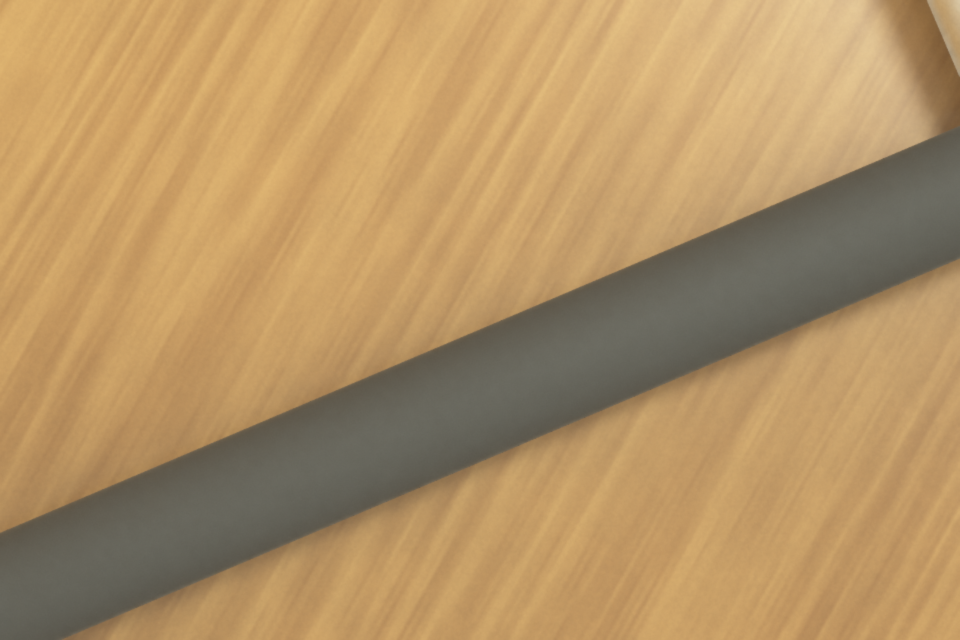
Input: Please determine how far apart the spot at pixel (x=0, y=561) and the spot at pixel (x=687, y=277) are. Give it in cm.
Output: 15
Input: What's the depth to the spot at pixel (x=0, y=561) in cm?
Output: 49
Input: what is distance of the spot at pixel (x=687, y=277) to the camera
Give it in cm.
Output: 49
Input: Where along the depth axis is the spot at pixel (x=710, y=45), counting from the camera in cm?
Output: 51
